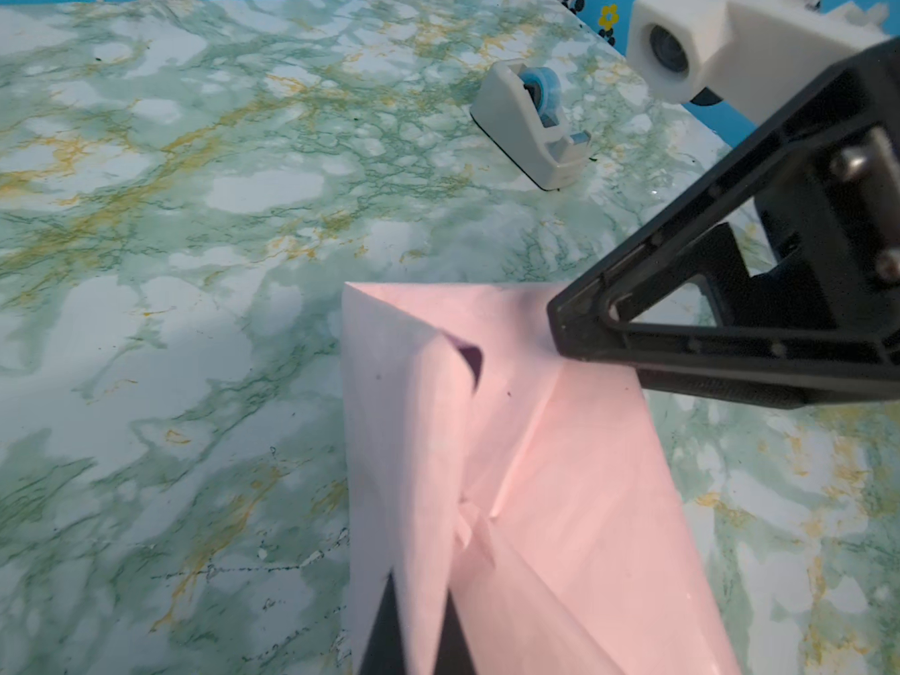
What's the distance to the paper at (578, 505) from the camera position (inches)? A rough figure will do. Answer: 4 inches.
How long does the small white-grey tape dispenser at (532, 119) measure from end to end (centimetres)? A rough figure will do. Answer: 12 centimetres.
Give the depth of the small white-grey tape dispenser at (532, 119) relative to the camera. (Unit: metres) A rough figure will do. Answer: 0.40 metres.
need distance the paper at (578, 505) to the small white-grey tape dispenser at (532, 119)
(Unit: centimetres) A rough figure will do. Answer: 36 centimetres.
